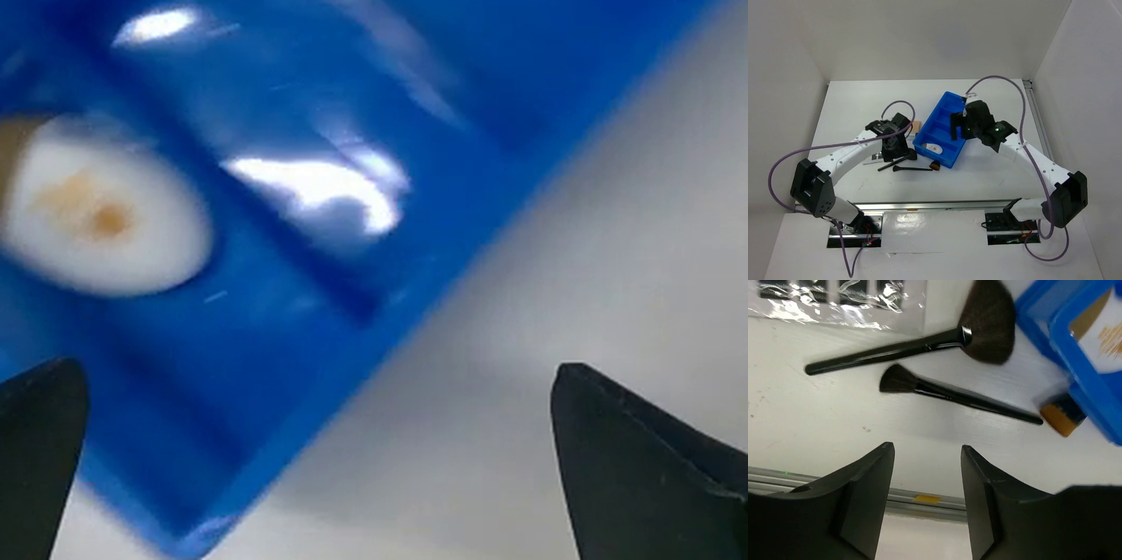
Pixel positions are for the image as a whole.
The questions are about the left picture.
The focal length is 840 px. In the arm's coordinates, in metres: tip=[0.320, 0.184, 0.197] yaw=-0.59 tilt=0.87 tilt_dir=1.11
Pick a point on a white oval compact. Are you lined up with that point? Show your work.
White oval compact: pixel (84, 210)
Going straight down, the gripper lands at: (382, 333)
Error right in the picture ≈ -0.120 m
Error up in the picture ≈ 0.040 m
Picture right, in the arm's axes = (cos(yaw), sin(yaw)) = (cos(-0.59), sin(-0.59)) = (0.831, -0.556)
Picture up, in the arm's axes = (-sin(yaw), cos(yaw)) = (0.556, 0.831)
Move = error right * picture right + error up * picture up = -0.120 * (0.831, -0.556) + 0.040 * (0.556, 0.831) = (-0.077, 0.100) m
Target = tip + move = (0.320, 0.184) + (-0.077, 0.100) = (0.243, 0.284) m
Distance to move = sqrt((-0.077)^2 + 0.100^2) = 0.126 m
Lined up (within 0.02 m)? 0.126 >= 0.02, so no
